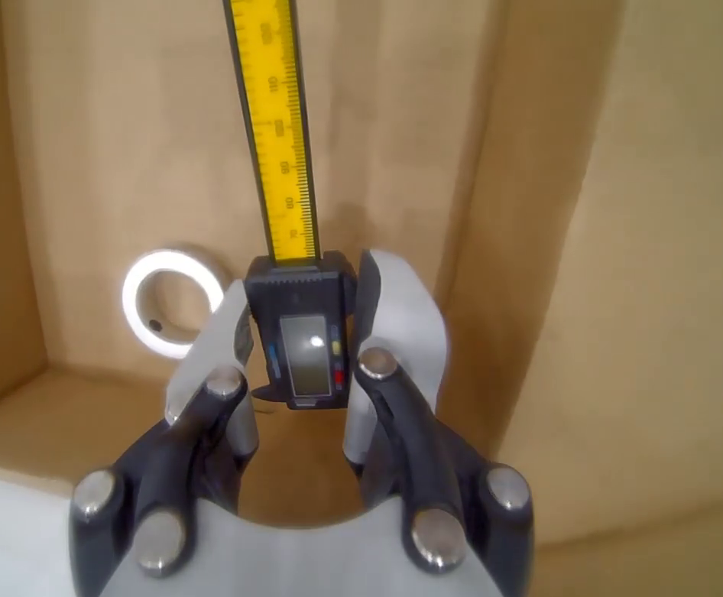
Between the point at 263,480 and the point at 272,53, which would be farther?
the point at 263,480

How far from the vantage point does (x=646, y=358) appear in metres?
0.107

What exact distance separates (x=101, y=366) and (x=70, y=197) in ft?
0.293

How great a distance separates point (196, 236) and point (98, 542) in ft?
0.411

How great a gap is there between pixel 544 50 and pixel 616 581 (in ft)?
0.534

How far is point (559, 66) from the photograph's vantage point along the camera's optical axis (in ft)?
0.300

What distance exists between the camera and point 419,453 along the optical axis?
0.073 meters

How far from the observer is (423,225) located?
0.503ft

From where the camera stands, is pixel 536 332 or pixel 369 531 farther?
pixel 536 332

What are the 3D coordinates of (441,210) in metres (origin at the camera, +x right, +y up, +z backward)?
(0.031, 0.035, -0.151)

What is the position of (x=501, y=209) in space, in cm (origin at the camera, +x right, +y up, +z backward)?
(4.3, 2.7, -11.9)

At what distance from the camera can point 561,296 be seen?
0.094m

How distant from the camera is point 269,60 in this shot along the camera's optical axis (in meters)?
0.085

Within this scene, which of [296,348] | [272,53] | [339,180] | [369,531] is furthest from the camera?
[339,180]

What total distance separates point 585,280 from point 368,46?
0.356ft

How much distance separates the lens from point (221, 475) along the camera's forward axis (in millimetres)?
77

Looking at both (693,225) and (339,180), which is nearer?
(693,225)

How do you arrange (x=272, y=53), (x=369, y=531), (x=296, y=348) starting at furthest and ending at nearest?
(x=296, y=348), (x=272, y=53), (x=369, y=531)

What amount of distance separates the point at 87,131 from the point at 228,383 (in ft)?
0.457

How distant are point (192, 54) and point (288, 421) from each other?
16.2cm

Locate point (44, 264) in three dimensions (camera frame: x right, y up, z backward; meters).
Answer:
(-0.158, 0.016, -0.159)

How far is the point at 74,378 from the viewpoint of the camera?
173 mm

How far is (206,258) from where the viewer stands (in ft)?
0.523
